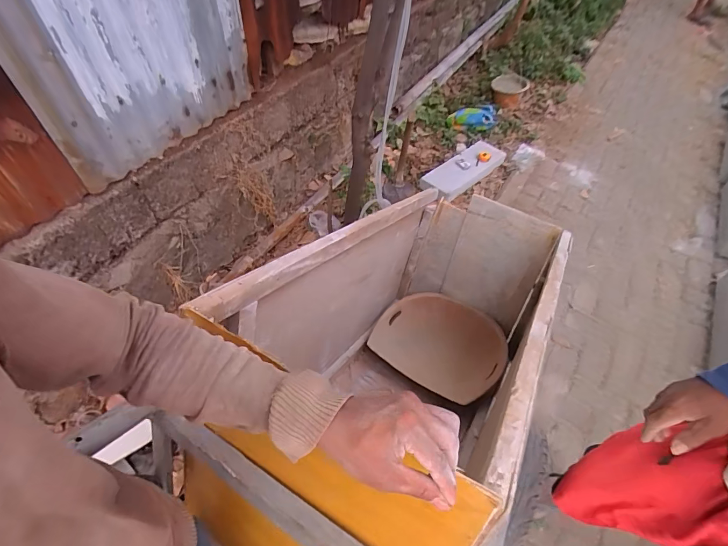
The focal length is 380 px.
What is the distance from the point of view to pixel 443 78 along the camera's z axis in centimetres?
245.8

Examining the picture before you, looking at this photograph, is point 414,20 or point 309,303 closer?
point 309,303

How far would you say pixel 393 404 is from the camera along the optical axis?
0.34m

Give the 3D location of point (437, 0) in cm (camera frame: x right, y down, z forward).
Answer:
(42.4, -157.5, 219.3)

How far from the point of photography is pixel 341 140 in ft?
6.53

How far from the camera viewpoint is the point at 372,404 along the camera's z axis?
350mm

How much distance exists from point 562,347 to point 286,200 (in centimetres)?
138.0

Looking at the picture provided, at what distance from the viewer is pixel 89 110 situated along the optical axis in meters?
1.02

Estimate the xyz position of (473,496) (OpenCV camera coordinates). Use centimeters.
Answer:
(11.5, 23.5, 39.8)

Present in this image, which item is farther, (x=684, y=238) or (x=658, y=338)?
(x=684, y=238)

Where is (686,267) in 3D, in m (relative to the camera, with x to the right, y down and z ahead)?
(1.453, -0.025, 1.706)

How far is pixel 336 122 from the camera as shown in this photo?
189.2 centimetres

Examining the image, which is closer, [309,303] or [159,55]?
[309,303]

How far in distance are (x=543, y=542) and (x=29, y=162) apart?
5.822 feet

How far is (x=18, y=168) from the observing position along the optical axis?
95.3cm

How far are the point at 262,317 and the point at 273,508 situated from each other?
343 millimetres

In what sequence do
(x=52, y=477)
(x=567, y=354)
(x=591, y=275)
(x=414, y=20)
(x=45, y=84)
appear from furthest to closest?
(x=414, y=20), (x=591, y=275), (x=567, y=354), (x=45, y=84), (x=52, y=477)

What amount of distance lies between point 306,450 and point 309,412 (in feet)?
0.13

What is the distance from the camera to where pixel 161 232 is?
4.463 ft

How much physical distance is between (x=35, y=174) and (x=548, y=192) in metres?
2.10

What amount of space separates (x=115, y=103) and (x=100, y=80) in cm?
6.8

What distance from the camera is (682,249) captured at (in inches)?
69.49

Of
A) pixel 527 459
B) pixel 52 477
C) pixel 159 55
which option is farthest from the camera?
pixel 159 55
